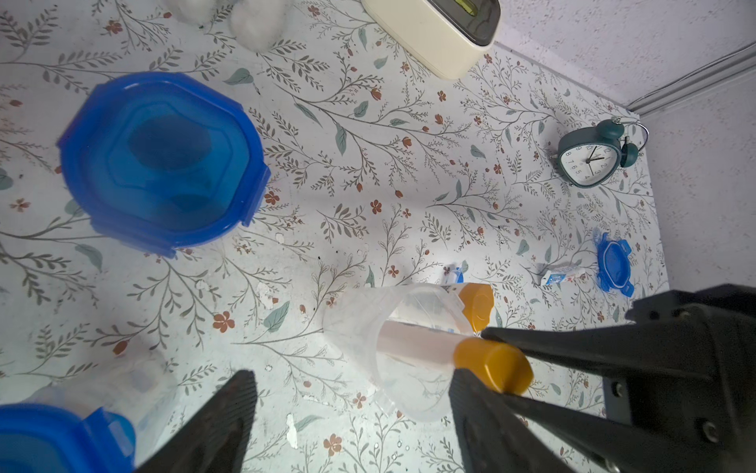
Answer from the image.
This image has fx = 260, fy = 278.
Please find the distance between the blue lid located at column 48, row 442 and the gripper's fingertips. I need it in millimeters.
Around 119 millimeters, I'd say.
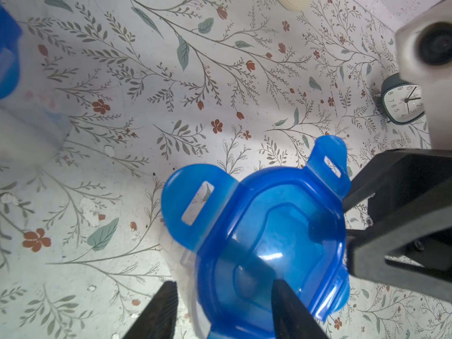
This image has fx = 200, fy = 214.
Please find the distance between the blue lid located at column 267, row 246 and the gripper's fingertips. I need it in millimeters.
Around 28 millimeters, I'd say.
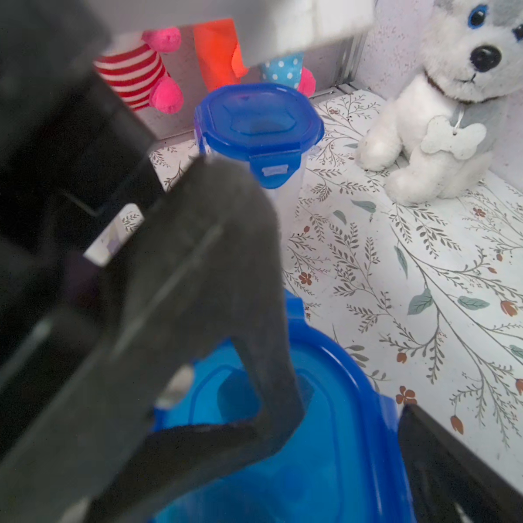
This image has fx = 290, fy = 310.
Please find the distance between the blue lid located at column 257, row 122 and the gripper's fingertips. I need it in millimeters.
Around 166 millimeters, I'd say.
